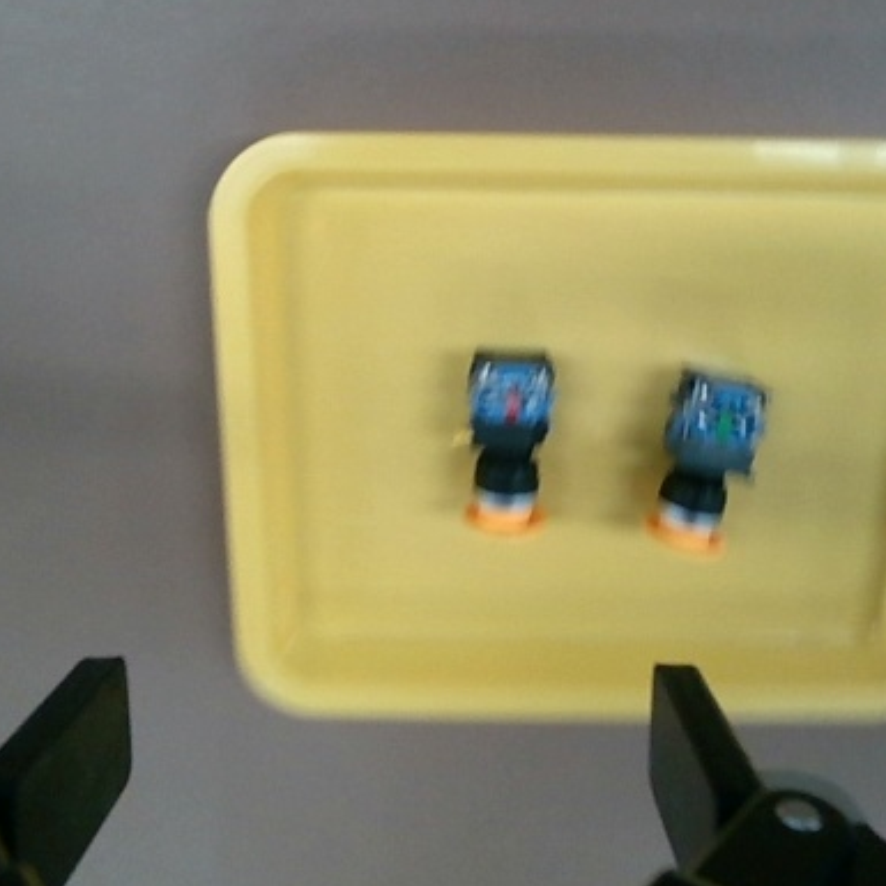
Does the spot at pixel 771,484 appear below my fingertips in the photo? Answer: No.
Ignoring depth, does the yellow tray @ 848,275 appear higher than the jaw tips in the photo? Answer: Yes.
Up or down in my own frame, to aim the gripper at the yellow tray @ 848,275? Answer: Shift up.
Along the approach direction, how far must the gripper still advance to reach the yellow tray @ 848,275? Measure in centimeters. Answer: Approximately 22.9 cm.
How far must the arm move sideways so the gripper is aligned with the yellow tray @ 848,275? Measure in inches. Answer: I'd say 7.2 in right.
